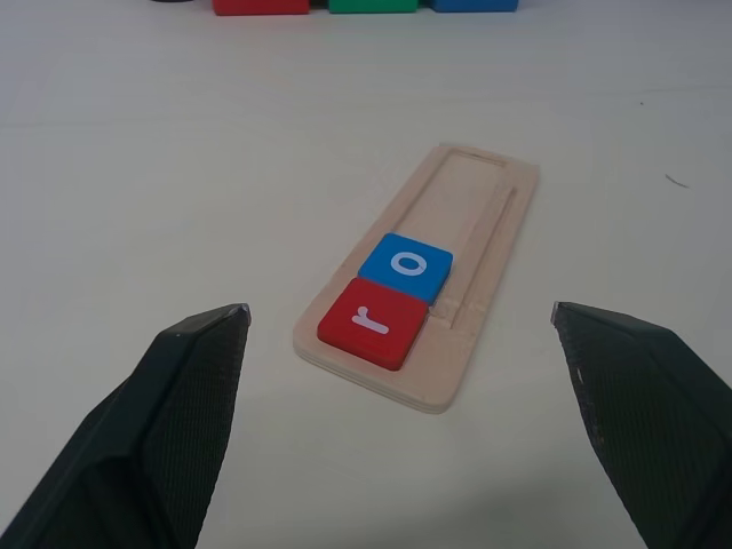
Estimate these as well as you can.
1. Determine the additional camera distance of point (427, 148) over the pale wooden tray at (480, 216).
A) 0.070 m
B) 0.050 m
B) 0.050 m
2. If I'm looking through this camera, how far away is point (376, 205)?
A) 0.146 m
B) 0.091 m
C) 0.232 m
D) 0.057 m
C) 0.232 m
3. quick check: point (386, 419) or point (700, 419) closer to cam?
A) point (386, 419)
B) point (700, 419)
B) point (700, 419)
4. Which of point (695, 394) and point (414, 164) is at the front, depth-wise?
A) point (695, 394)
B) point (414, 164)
A) point (695, 394)
